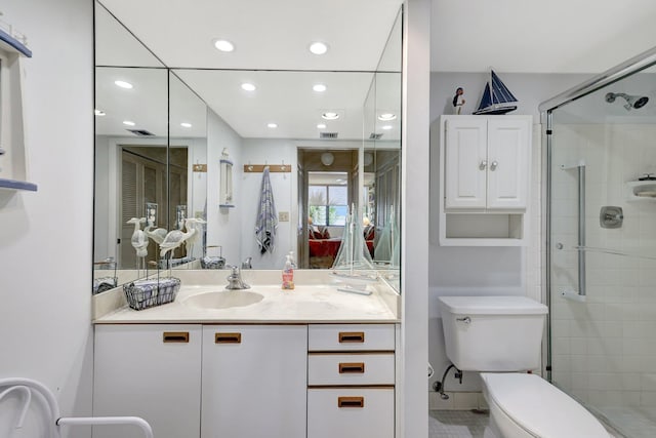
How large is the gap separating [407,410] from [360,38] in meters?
1.83

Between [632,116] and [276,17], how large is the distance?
2.03 meters

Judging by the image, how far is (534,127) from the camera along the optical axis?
79.4 inches

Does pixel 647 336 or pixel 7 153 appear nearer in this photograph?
pixel 7 153

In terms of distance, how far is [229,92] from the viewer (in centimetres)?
192

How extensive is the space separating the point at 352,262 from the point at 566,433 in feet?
4.21

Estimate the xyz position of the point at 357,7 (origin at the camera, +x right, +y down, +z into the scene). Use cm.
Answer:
(13, -96, 130)

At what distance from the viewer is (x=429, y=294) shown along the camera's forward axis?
1985 millimetres

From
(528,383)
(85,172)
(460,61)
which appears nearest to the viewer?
(85,172)

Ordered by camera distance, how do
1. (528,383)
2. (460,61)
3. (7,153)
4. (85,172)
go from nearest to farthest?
(7,153) → (85,172) → (528,383) → (460,61)

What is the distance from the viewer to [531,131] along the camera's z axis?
1.81 metres

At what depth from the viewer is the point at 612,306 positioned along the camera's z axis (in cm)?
176

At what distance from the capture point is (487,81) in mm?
1994

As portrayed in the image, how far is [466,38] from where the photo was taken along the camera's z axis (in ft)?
5.44

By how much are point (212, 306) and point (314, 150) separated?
1212 mm

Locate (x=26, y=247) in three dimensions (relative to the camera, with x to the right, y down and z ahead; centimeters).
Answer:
(-107, 10, 101)

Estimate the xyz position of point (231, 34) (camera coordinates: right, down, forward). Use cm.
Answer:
(-51, -97, 150)

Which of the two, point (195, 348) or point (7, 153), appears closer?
point (7, 153)

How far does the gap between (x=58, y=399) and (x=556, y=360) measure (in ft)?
9.14

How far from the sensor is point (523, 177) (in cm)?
180

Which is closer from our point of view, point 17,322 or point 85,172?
point 17,322

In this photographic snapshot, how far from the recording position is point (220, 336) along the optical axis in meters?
1.34

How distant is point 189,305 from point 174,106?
1.27 meters
